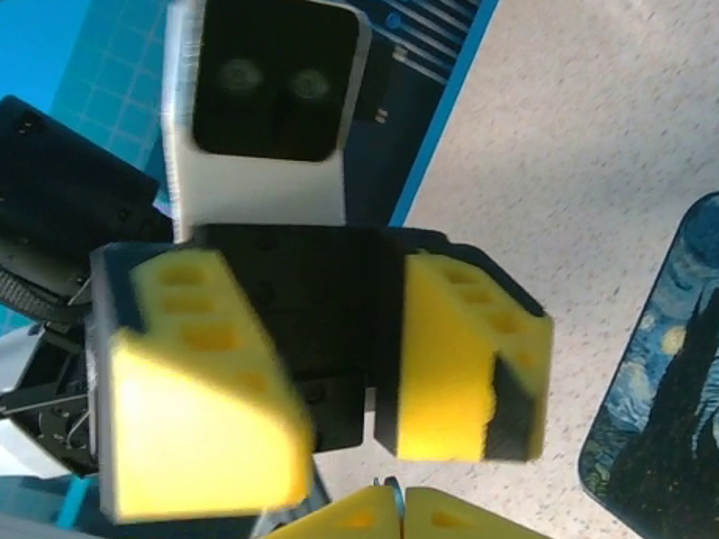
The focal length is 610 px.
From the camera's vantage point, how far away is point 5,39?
0.674m

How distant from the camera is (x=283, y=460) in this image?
0.094 meters

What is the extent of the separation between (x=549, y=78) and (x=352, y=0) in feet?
1.062

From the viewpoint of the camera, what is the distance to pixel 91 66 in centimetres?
70.0

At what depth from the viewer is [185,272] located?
13.2 cm

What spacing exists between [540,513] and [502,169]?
0.316 meters

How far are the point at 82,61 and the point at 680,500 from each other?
0.718m

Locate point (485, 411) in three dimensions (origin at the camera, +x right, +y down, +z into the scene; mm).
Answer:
(27, 30, 128)

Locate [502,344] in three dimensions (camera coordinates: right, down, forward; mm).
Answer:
(30, 16, 128)

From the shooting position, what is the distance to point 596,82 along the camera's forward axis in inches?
18.57

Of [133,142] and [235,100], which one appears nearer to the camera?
[235,100]

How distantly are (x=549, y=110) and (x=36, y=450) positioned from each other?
450 mm

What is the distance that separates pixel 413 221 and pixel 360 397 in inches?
21.36

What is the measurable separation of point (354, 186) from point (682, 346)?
614mm

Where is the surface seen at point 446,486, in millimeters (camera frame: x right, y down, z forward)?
(66, 165, 454)

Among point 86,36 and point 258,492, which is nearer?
point 258,492

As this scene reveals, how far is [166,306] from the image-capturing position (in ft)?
0.387

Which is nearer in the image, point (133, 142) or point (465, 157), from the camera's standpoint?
point (465, 157)

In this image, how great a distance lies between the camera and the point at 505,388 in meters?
0.123

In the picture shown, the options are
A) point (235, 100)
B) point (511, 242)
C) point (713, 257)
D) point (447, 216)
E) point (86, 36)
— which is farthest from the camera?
point (86, 36)

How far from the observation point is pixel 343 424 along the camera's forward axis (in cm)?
18.3

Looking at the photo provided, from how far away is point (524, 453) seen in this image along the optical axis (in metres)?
0.118

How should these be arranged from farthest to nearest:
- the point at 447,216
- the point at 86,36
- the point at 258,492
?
the point at 86,36 → the point at 447,216 → the point at 258,492
